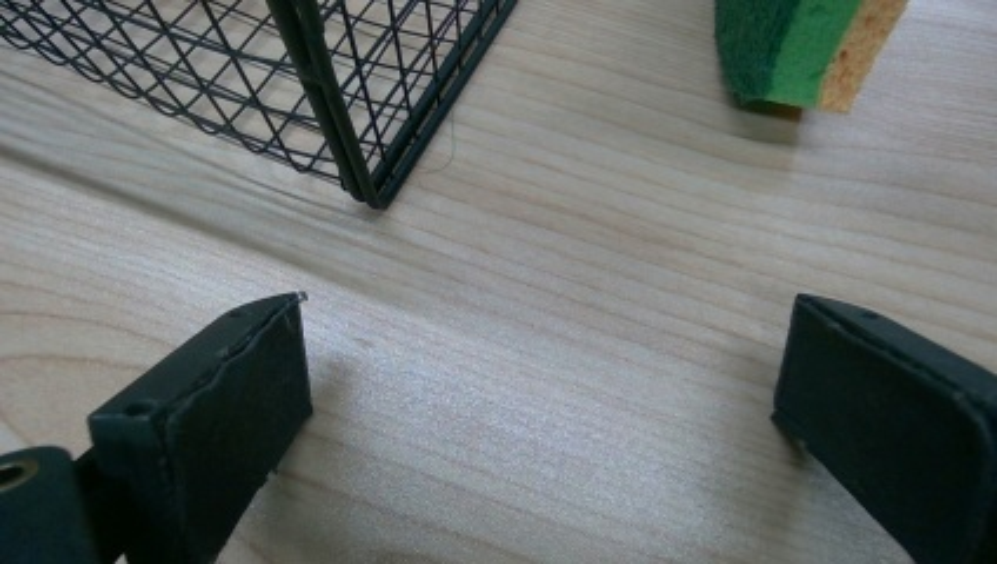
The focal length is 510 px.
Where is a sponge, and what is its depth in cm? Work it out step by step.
Position in the image: (798, 45)
Edge pixels: (720, 56), (873, 56)
Size in pixels = 873 − 720 = 153 px
Actual size ≈ 3.6 cm
Distance from the camera = focal length × actual size ÷ size in pixels = 510 × 3.6 ÷ 153 = 12.0 cm
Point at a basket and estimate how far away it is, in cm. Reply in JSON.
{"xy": [323, 81], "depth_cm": 8.2}
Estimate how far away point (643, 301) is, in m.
0.108
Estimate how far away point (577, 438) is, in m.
0.096
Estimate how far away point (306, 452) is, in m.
0.094
